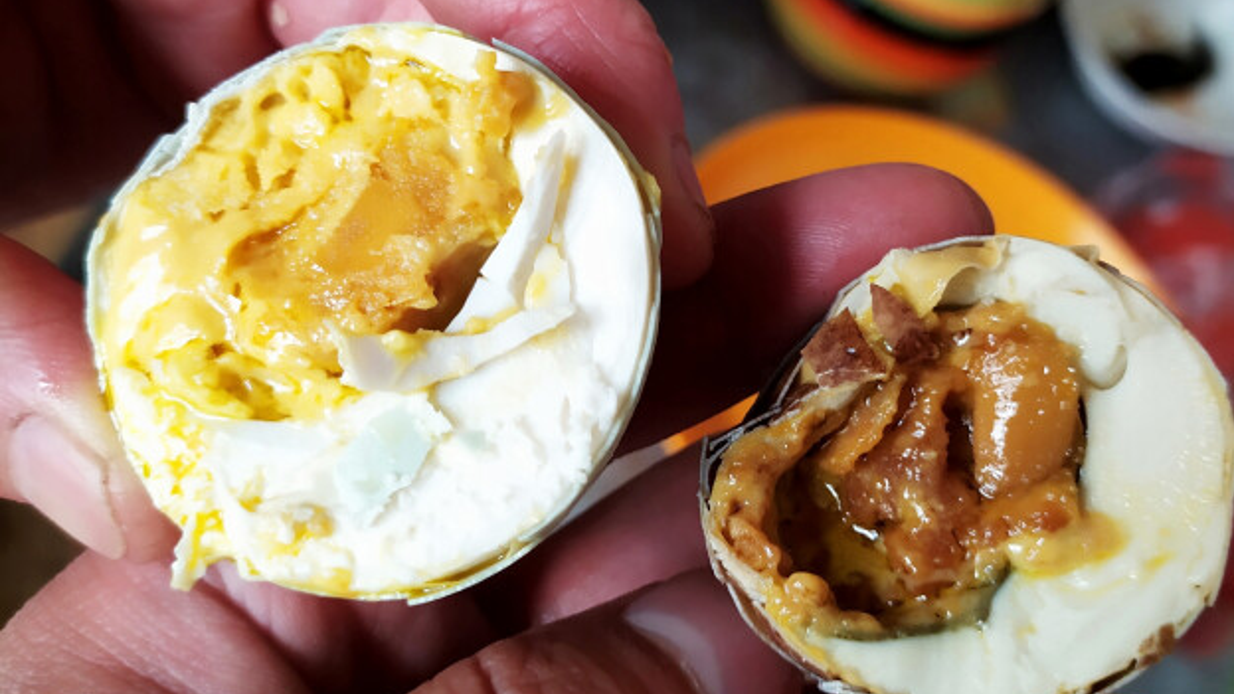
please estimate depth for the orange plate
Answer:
58.6 cm
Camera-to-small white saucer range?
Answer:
65.7 cm
